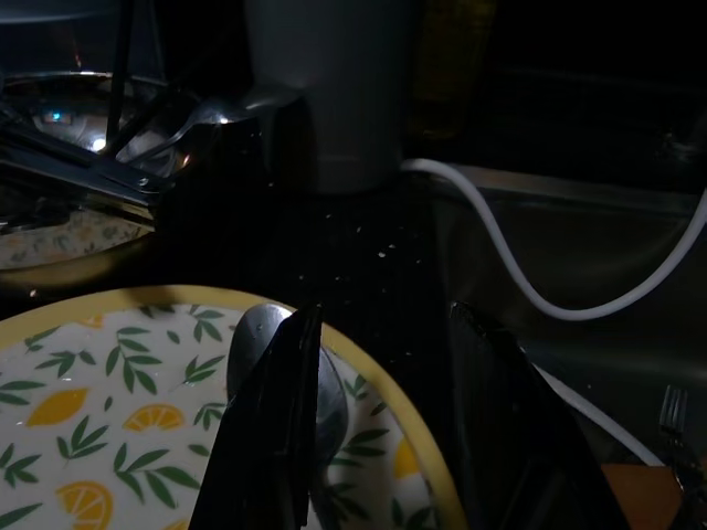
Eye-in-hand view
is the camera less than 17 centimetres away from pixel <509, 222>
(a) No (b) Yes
(a)
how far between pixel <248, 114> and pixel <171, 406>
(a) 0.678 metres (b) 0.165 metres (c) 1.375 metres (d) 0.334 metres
(b)
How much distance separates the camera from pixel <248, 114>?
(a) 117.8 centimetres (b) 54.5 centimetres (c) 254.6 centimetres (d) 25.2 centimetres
(d)
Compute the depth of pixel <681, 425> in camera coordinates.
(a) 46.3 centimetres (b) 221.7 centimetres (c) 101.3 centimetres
(a)
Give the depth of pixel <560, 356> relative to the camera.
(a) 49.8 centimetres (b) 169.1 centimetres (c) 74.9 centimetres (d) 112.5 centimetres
(a)
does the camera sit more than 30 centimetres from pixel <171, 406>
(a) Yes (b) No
(b)
